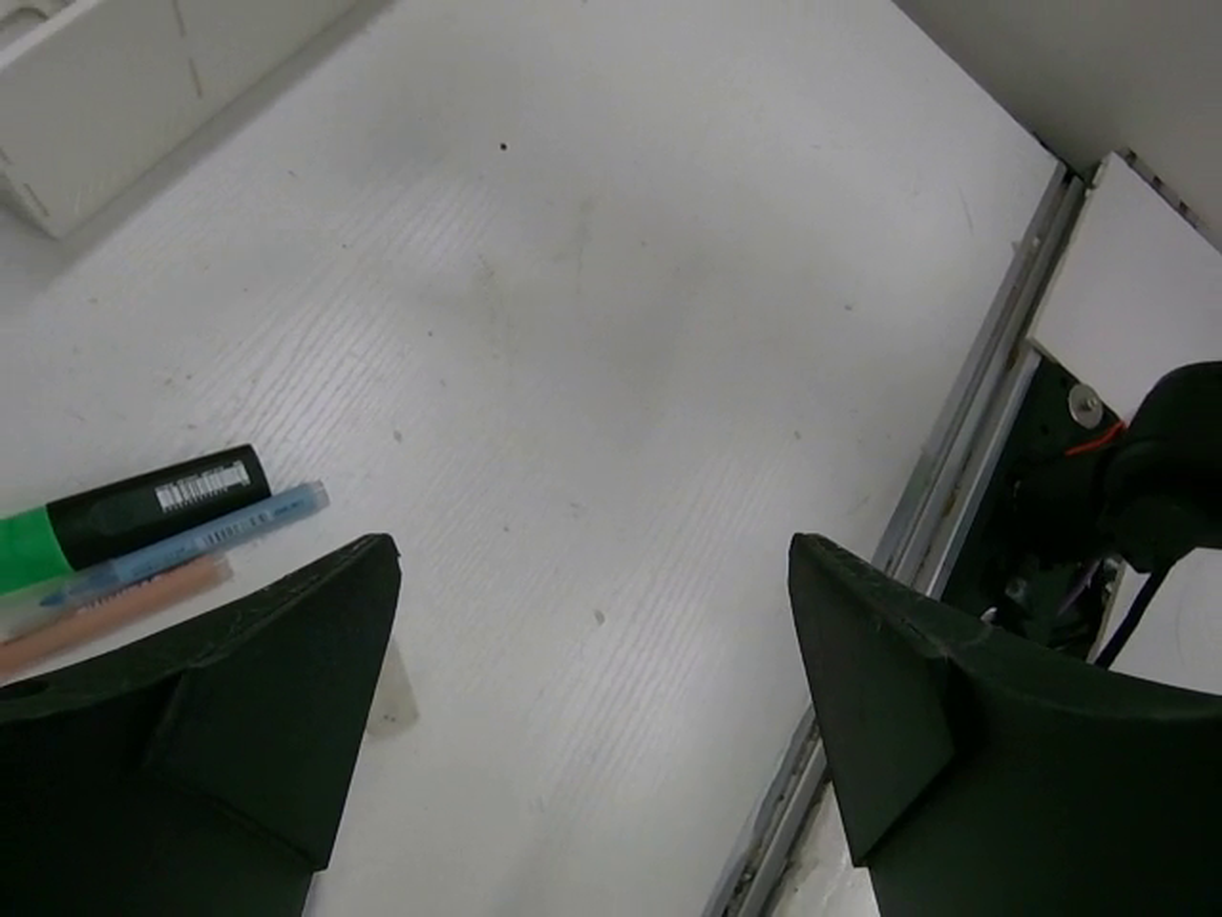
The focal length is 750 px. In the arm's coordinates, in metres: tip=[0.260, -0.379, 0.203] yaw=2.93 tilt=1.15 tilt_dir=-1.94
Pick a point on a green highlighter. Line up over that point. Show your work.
Green highlighter: pixel (65, 535)
Spot straight below the gripper: (454, 603)
Gap right in the picture ≈ -0.144 m
Gap up in the picture ≈ 0.020 m
Picture right, in the arm's axes = (cos(yaw), sin(yaw)) = (cos(2.93), sin(2.93)) = (-0.978, 0.210)
Picture up, in the arm's axes = (-sin(yaw), cos(yaw)) = (-0.210, -0.978)
Move = gap right × picture right + gap up × picture up = -0.144 × (-0.978, 0.210) + 0.020 × (-0.210, -0.978) = (0.137, -0.050) m
Goal = tip + move = (0.260, -0.379) + (0.137, -0.050) = (0.397, -0.429) m
Distance to move = √(0.137² + (-0.050)²) = 0.146 m
Lined up before the move (within 0.02 m)? 0.146 ≥ 0.02, so no
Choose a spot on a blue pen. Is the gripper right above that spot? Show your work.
Blue pen: pixel (302, 501)
Spot straight below the gripper: (454, 603)
Gap right in the picture ≈ -0.066 m
Gap up in the picture ≈ 0.040 m
Picture right, in the arm's axes = (cos(yaw), sin(yaw)) = (cos(2.93), sin(2.93)) = (-0.978, 0.210)
Picture up, in the arm's axes = (-sin(yaw), cos(yaw)) = (-0.210, -0.978)
Move = gap right × picture right + gap up × picture up = -0.066 × (-0.978, 0.210) + 0.040 × (-0.210, -0.978) = (0.056, -0.053) m
Goal = tip + move = (0.260, -0.379) + (0.056, -0.053) = (0.316, -0.432) m
Distance to move = √(0.056² + (-0.053)²) = 0.077 m
Lined up (within 0.02 m)? 0.077 ≥ 0.02, so no
